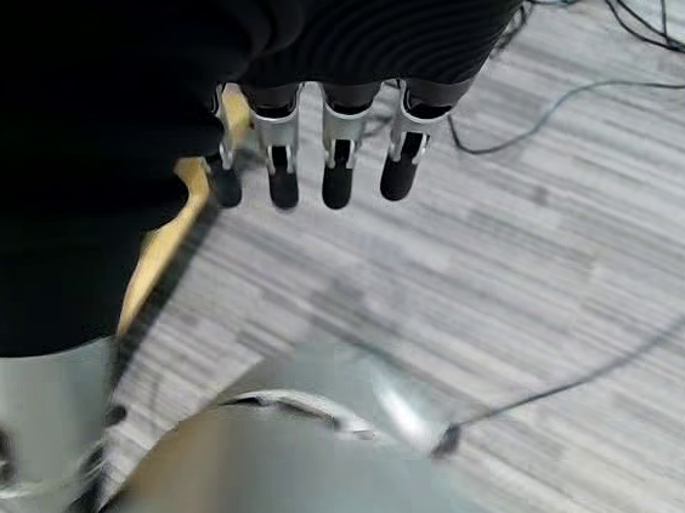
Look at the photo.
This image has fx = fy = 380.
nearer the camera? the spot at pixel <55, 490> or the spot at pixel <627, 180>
The spot at pixel <55, 490>, by the look of it.

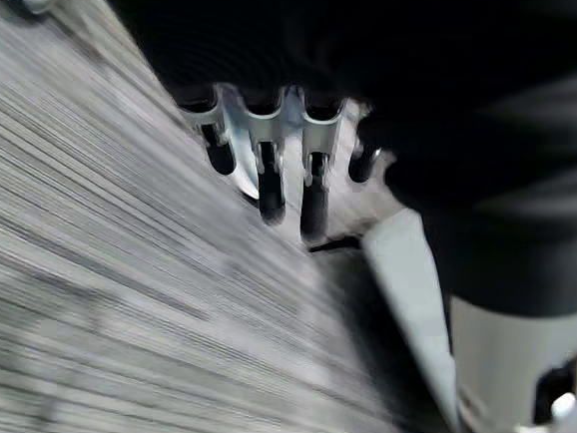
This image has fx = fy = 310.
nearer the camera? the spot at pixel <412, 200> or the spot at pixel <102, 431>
The spot at pixel <412, 200>, by the look of it.

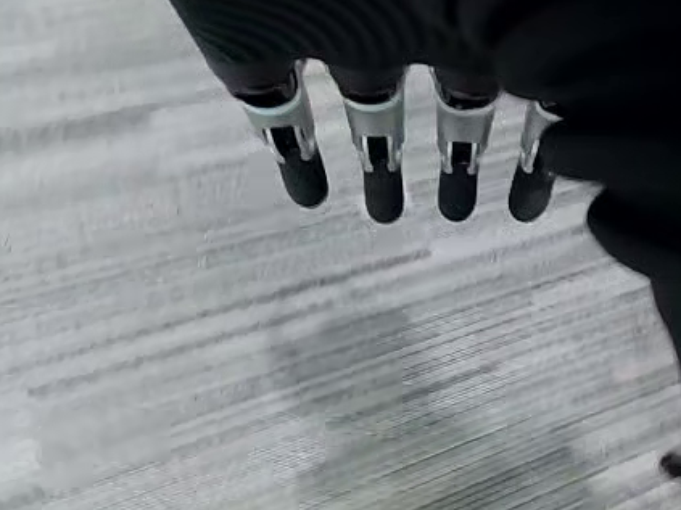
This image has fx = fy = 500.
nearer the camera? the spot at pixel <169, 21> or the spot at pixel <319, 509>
The spot at pixel <319, 509>, by the look of it.

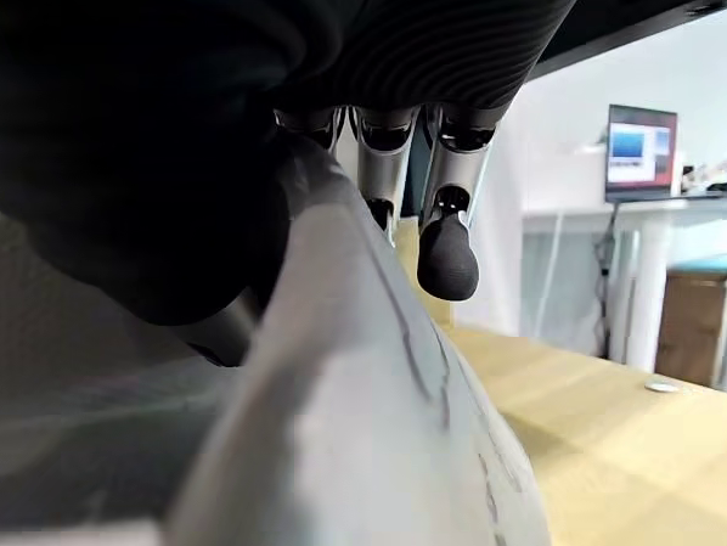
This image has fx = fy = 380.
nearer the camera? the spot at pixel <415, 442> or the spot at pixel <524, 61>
The spot at pixel <415, 442>, by the look of it.

